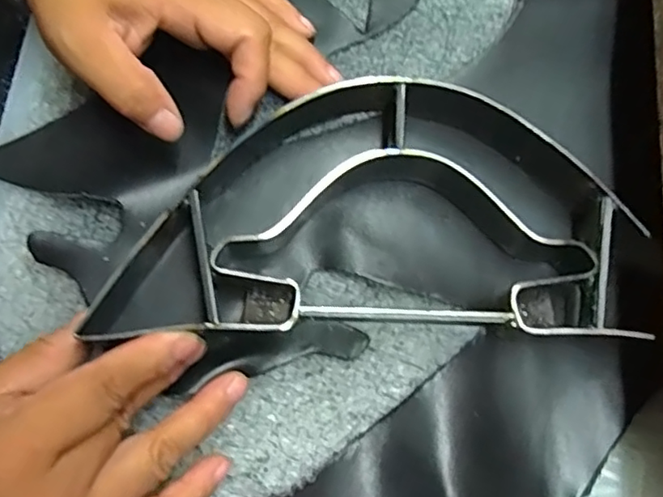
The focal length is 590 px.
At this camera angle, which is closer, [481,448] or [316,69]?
[481,448]

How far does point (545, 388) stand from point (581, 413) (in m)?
0.019

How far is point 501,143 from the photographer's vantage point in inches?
11.87

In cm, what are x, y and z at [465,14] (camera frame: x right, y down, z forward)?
(7.4, -13.0, 33.4)

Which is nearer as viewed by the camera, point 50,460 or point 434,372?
point 50,460

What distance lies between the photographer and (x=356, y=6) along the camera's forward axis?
331 millimetres

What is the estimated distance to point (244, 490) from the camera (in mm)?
258

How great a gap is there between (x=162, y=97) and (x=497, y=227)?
0.172 metres

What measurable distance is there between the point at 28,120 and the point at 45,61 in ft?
0.109

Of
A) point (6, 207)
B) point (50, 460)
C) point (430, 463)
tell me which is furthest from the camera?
point (6, 207)

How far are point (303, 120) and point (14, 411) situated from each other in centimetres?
18.5

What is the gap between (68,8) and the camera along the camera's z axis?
246 millimetres

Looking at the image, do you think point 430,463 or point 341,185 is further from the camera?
point 341,185

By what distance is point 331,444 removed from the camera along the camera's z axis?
10.53 inches

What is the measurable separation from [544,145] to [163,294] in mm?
194

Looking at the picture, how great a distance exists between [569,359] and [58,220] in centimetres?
25.5

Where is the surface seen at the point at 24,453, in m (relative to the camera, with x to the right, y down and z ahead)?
(-0.104, 0.070, 0.194)

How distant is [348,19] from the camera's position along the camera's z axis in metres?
0.327

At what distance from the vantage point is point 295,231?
0.953 ft

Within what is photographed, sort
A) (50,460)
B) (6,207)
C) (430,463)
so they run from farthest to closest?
(6,207) > (430,463) > (50,460)

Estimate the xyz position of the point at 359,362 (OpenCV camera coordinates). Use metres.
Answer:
(0.013, 0.054, 0.278)

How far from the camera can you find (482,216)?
11.72 inches

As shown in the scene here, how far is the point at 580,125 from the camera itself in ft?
0.963
